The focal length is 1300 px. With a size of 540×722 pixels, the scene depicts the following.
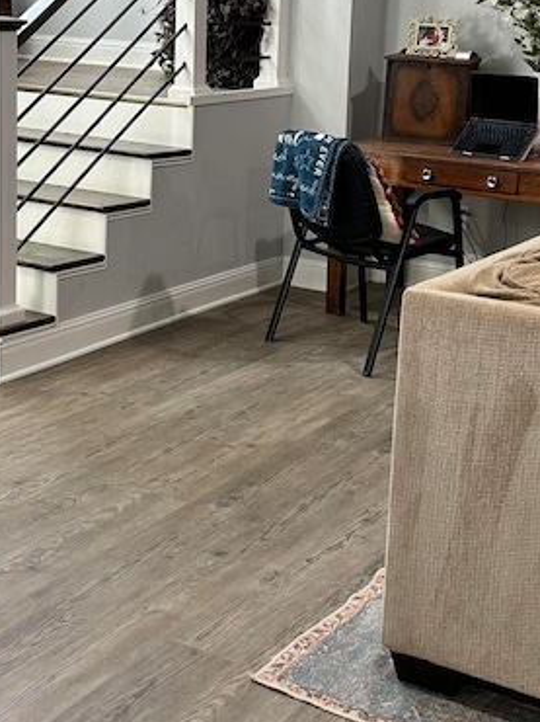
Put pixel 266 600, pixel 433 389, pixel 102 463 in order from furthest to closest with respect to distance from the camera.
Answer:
pixel 102 463, pixel 266 600, pixel 433 389

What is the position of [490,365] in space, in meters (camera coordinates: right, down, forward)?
(0.40, 0.01, 2.38)

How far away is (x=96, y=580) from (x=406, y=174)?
2.69 metres

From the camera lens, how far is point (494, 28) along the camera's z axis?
561cm

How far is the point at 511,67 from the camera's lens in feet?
18.4

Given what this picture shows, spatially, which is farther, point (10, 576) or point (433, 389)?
point (10, 576)

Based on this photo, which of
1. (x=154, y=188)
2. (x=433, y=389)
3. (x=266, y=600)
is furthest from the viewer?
(x=154, y=188)

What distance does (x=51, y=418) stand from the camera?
4.10 meters

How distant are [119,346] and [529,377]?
2.75m

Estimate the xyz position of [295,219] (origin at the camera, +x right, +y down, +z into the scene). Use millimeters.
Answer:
(94, -524, 4793)

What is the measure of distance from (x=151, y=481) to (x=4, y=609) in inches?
31.9

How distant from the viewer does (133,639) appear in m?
2.83

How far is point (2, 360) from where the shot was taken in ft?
14.5

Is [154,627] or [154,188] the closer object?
[154,627]

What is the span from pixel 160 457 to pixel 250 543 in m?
0.62

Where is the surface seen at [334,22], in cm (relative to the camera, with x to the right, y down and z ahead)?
(29, -151, 569)

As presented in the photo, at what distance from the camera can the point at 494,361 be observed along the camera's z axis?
7.80 ft

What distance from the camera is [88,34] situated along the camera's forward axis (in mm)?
6310

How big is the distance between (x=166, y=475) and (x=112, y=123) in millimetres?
2155

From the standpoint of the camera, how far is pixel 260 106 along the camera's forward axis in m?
5.62

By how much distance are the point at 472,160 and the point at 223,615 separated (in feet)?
8.87

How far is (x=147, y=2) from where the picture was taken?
20.1ft

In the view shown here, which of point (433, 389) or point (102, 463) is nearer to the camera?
point (433, 389)
